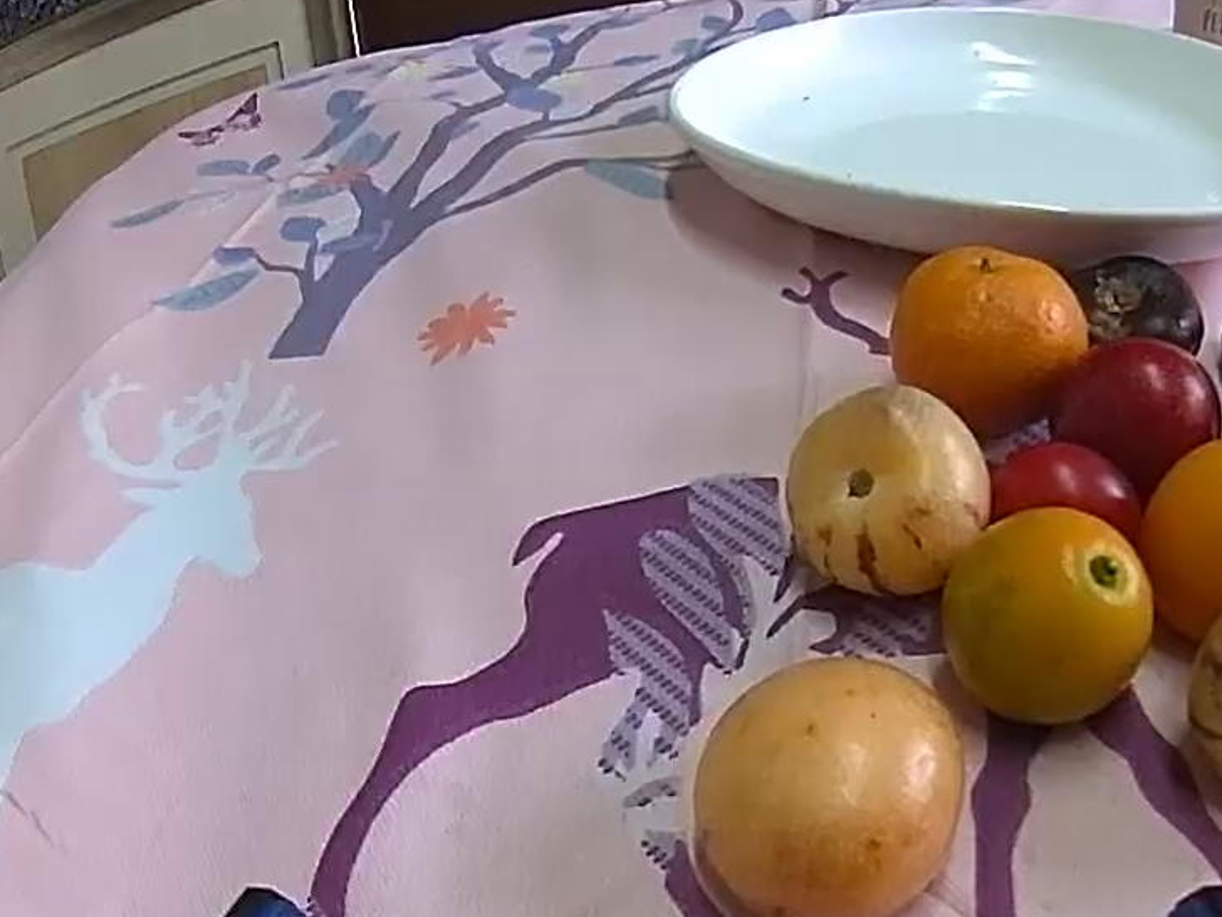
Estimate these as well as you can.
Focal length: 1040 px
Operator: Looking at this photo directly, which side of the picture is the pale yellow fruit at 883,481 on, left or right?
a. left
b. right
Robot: b. right
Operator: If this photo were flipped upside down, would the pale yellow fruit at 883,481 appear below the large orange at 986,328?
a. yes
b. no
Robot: b. no
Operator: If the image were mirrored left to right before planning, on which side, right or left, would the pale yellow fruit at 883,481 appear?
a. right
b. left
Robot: b. left
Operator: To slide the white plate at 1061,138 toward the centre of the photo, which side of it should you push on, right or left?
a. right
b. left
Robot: a. right
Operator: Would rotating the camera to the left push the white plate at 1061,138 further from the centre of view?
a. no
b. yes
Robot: b. yes
